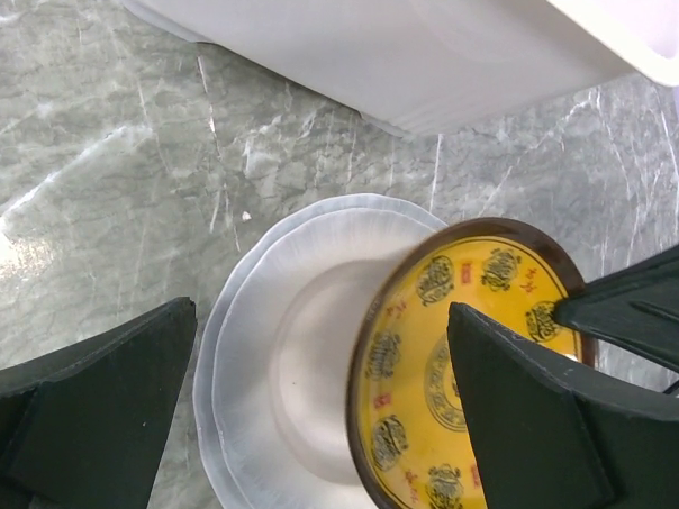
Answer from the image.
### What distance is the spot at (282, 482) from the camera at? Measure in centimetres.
About 21.0 cm

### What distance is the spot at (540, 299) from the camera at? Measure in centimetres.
About 23.1 cm

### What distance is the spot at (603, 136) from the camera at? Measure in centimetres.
About 46.5 cm

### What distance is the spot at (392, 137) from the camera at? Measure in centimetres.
About 32.2 cm

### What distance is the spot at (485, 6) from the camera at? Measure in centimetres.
About 16.2 cm

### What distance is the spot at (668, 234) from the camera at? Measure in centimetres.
About 51.6 cm

